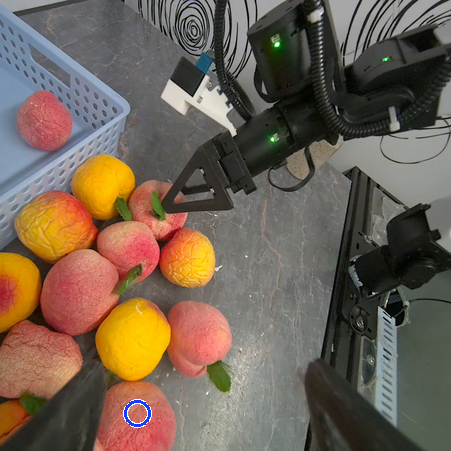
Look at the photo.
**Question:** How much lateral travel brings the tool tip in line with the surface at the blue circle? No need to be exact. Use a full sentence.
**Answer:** The side-to-side move that centers the gripper on the surface at the blue circle is 5 cm left.

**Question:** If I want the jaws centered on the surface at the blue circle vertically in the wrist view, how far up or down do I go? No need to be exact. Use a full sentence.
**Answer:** The gripper's vertical error to the surface at the blue circle, expressed in its own frame, is 12 cm down.

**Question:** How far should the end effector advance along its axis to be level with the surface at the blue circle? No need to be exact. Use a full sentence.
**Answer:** The approach-axis offset between the TCP and the surface at the blue circle is 5 cm.

